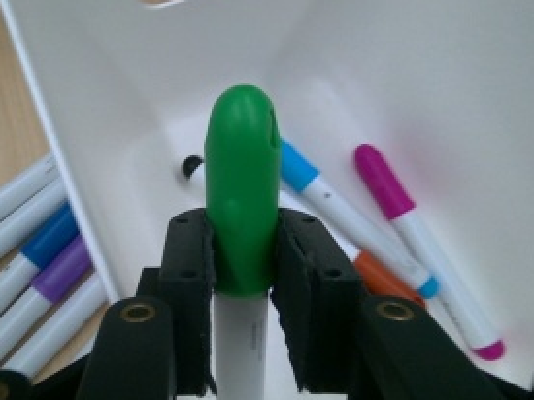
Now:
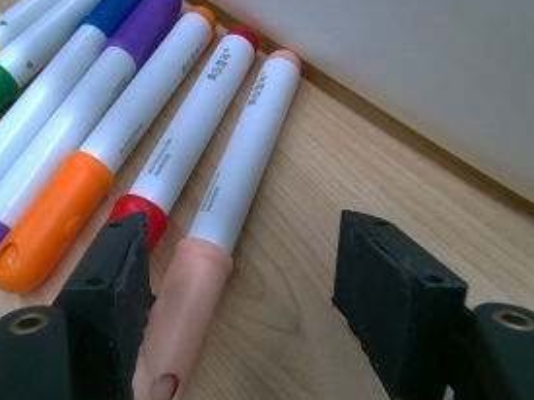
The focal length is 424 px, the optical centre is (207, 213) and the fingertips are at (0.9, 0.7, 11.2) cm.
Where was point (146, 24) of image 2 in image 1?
[68, 270]
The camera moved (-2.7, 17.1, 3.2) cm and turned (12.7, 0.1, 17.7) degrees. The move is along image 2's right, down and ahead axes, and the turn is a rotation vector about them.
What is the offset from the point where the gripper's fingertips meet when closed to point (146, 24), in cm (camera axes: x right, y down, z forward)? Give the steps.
Same point in image 1: (68, 270)
Lens distortion: small
With the camera's turn undone = (68, 270) rotated by (-12.7, -0.1, -17.7) degrees = (98, 413)
Parallax in y = 413 − 24 = 389 px
Pixels from centre = 413 − 213 = 200 px
Depth = (focal length × move down − pixels from centre × move ahead) / parallax = (424 × 17.1 − 200 × 3.2) / 389 = (7250.4 − 640) / 389 = 6610.4 / 389 = 17.0 cm
Right of the camera = (x − centre x) × depth / focal length = (146 − 207) × 17.0 / 424 = -2.4 cm
Down from the camera = (y − centre y) × depth / focal length = (24 − 213) × 17.0 / 424 = -7.6 cm
Offset = (right, down, depth) − fingertips = (-2.4, -7.6, 17.0) − (0.9, 0.7, 11.2) = (-3.3, -8.3, 5.8) cm
Between the fingers? no
